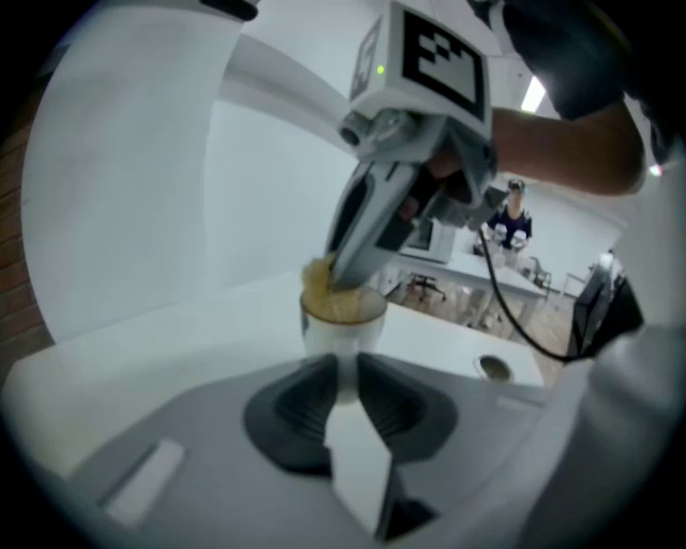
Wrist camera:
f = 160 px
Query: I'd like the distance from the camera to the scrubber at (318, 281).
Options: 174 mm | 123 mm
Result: 123 mm
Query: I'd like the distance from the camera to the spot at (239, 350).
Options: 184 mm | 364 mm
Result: 184 mm
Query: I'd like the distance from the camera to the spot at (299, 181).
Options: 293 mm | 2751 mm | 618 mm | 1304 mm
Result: 618 mm
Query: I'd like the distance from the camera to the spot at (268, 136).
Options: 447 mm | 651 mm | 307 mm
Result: 447 mm
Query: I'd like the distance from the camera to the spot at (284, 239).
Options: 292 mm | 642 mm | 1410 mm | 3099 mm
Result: 642 mm
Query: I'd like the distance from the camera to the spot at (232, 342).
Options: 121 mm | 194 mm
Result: 194 mm
